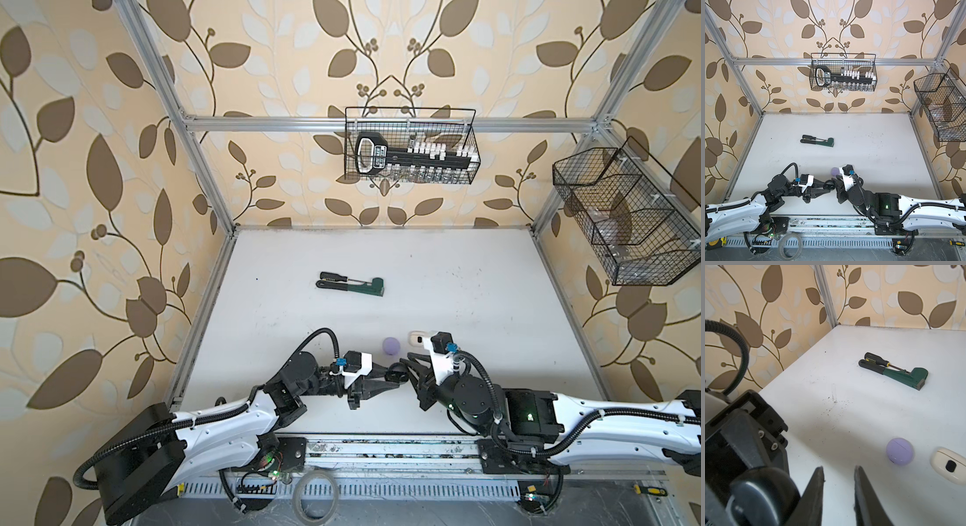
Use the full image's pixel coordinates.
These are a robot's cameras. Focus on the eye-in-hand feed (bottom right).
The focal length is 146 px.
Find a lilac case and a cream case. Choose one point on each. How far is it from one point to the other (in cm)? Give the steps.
Lilac case: at (899, 451), depth ≈ 30.2 cm
Cream case: at (950, 465), depth ≈ 24.7 cm
Offset across the image ≈ 6.3 cm
Depth offset = 30.2 − 24.7 = 5.5 cm
Straight-line distance = √(offset across the image² + depth offset²) = √(6.3² + 5.5²) = 8.4 cm
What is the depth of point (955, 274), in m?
0.447
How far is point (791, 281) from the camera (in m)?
0.652
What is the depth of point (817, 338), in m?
0.849
